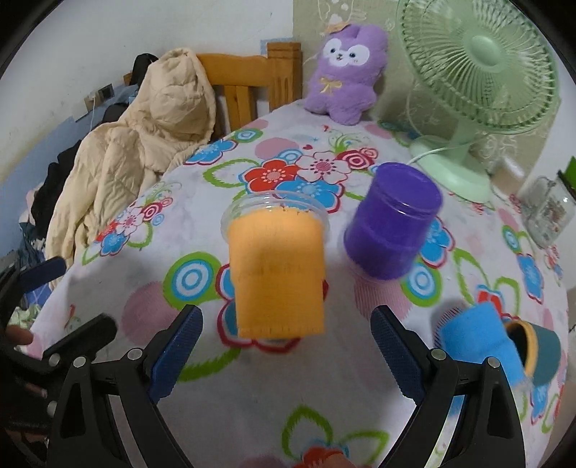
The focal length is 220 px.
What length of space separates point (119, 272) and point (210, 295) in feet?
0.36

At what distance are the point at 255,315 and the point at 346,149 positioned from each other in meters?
0.28

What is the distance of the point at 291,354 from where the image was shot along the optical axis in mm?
145

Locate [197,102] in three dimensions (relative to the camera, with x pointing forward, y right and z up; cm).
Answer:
(48.1, -24.3, 39.5)

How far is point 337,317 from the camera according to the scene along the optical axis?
160mm

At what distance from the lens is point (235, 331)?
154mm

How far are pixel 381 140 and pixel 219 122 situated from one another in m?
0.56

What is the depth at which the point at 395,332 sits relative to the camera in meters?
0.09

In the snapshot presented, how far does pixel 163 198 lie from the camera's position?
0.779ft

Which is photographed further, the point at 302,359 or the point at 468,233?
the point at 468,233

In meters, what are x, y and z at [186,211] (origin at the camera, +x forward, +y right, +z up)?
(0.224, -0.109, 0.038)

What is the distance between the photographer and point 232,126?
0.61m

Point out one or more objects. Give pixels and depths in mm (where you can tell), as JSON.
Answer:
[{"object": "glass jar", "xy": [547, 216]}, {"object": "purple cup", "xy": [392, 223], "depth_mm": 134}]

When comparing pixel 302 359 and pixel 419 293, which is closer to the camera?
pixel 302 359

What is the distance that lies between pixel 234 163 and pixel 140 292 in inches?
7.74

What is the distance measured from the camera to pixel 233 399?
0.408 ft

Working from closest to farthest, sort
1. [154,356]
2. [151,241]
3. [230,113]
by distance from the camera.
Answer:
1. [154,356]
2. [151,241]
3. [230,113]

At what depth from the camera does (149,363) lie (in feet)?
0.20
